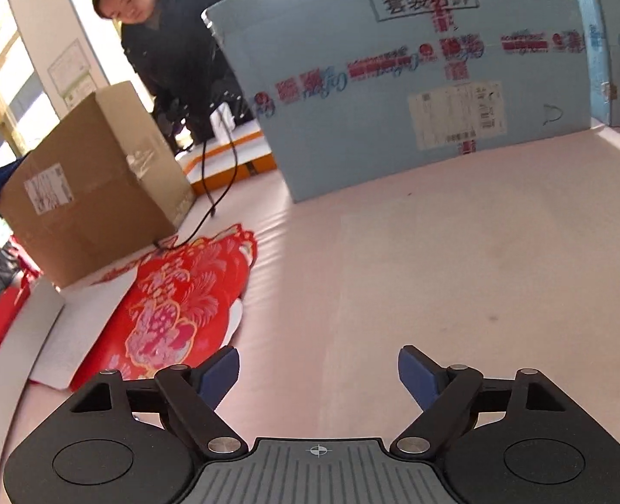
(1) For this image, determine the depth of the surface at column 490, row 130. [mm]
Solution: Roughly 353 mm from the viewpoint.
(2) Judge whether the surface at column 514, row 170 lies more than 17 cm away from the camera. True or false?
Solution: true
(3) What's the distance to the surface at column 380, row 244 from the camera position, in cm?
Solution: Roughly 30.1 cm.
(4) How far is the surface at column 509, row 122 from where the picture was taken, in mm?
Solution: 343 mm or so.
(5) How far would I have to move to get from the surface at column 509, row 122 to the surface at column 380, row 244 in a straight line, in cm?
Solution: roughly 26.0 cm
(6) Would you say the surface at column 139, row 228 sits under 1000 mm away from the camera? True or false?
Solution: true
